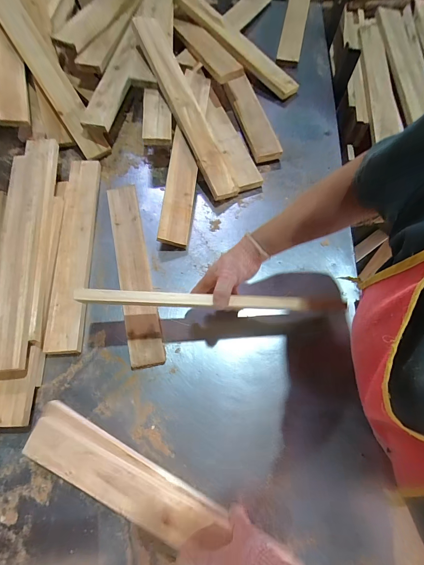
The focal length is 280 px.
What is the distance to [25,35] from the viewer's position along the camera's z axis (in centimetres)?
85.3

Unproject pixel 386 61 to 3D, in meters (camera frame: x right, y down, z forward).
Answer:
(0.563, -0.691, 0.994)

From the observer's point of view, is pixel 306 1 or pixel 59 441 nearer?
pixel 59 441

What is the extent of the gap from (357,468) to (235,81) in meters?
0.998

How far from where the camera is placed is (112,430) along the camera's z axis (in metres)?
0.494

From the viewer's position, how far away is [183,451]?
0.482 meters

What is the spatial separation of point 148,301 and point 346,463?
478 mm

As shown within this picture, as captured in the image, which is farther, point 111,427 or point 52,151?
point 52,151

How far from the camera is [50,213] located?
2.203 feet

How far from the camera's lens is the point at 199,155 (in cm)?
75.2

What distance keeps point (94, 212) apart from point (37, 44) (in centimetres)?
51.7

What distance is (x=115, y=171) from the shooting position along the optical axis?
806 mm

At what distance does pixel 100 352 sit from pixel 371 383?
505 millimetres

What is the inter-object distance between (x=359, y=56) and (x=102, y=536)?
1.362m

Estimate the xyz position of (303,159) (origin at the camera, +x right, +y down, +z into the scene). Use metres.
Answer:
(0.256, -0.328, 0.820)

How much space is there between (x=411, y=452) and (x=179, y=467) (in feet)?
1.295

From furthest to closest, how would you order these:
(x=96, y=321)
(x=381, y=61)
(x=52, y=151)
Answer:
1. (x=381, y=61)
2. (x=52, y=151)
3. (x=96, y=321)

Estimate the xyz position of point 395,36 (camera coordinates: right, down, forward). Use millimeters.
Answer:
(597, -775, 1014)

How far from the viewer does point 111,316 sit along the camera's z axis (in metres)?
0.613

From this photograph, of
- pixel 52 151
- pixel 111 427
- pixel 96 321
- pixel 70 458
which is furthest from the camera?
pixel 52 151

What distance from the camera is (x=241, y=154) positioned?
804 mm

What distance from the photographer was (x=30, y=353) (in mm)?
540

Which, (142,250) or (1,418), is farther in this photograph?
(142,250)
